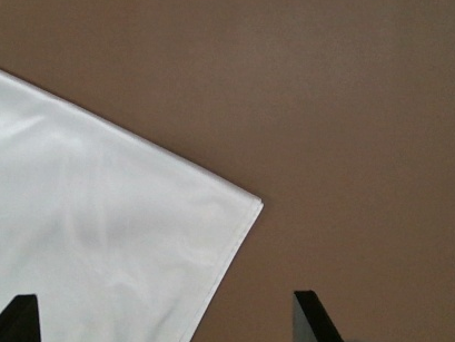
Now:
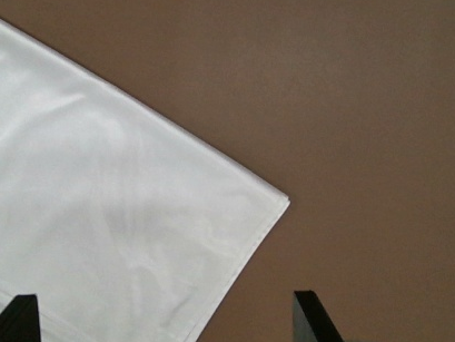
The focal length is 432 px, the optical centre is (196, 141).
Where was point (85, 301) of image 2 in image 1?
[67, 323]
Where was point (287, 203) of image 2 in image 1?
[260, 206]
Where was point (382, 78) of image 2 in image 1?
[345, 69]
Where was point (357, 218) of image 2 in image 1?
[335, 215]
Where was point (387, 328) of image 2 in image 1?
[377, 323]
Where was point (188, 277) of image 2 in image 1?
[169, 290]
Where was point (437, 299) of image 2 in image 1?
[425, 288]
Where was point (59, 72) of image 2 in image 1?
[17, 96]
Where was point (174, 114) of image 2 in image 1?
[137, 126]
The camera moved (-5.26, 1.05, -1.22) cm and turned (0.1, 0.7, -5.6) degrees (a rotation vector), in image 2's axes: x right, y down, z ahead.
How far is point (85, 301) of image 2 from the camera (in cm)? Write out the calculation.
Match in image 1: (67, 323)
Lens distortion: small
Without the rotation = (67, 323) rotated by (-0.1, -0.7, 5.6) degrees = (44, 311)
Disparity in x = 44 - 85 = -41 px
Pixels from centre = 44 - 196 = -152 px
Depth = (focal length · move right - pixels from centre · move ahead) / disparity = (432 · (-5.26) - (-152) · (-1.22)) / (-41) = (-2272.32 - 185.44) / (-41) = -2457.76 / (-41) = 59.9 cm
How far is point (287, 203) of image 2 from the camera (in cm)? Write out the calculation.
Match in image 1: (260, 206)
Lens distortion: small
Without the rotation = (260, 206) rotated by (-0.1, -0.7, 5.6) degrees = (248, 212)
Disparity in x = 248 - 287 = -39 px
Pixels from centre = 248 - 196 = 52 px
Depth = (focal length · move right - pixels from centre · move ahead) / disparity = (432 · (-5.26) - 52 · (-1.22)) / (-39) = (-2272.32 - (-63.44)) / (-39) = -2208.88 / (-39) = 56.6 cm
